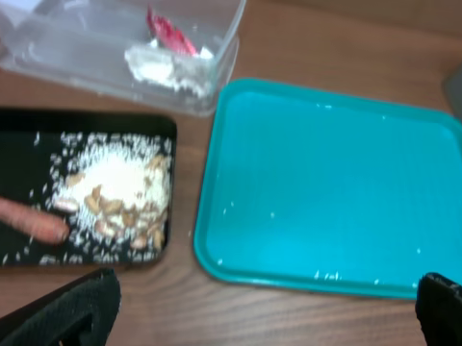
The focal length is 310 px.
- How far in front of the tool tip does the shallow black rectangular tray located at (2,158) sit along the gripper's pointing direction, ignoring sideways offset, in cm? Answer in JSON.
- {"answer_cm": 26.8}
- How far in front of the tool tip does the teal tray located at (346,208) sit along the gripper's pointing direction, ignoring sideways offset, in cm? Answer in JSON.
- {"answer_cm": 28.6}
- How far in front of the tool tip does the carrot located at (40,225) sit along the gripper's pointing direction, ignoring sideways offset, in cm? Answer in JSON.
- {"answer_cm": 18.8}
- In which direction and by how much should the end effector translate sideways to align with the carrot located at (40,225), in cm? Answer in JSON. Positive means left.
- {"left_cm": 23.1}
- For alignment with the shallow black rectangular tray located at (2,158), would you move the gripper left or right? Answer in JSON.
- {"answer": "left"}
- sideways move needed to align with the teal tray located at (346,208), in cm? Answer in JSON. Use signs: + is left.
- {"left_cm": -10.4}
